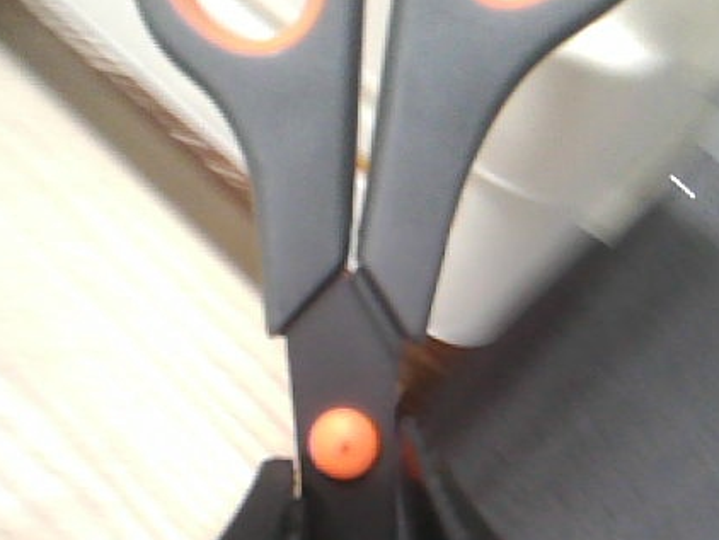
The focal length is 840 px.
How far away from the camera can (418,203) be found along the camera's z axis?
119 millimetres

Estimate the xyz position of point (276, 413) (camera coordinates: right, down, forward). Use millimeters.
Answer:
(-32, 55, 320)

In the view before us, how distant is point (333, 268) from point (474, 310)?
0.492 feet

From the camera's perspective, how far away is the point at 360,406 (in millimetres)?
120

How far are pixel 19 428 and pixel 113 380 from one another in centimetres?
3.6

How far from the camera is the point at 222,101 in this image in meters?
0.113

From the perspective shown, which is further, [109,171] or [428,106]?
[109,171]

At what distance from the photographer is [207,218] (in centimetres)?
36.1

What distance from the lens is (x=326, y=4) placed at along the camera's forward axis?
0.362 feet

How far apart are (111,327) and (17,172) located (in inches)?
3.27

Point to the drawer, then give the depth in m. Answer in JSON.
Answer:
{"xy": [23, 293], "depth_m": 0.320}

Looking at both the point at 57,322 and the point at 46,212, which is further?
the point at 46,212

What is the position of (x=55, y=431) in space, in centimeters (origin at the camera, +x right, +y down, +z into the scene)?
(-10.8, 5.7, 29.4)

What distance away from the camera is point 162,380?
316mm

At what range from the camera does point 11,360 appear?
304 mm

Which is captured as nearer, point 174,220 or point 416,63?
point 416,63

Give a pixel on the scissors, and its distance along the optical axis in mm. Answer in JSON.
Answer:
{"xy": [312, 106], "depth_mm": 113}

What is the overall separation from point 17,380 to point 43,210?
3.05 inches

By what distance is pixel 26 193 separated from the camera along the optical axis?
34.6 centimetres
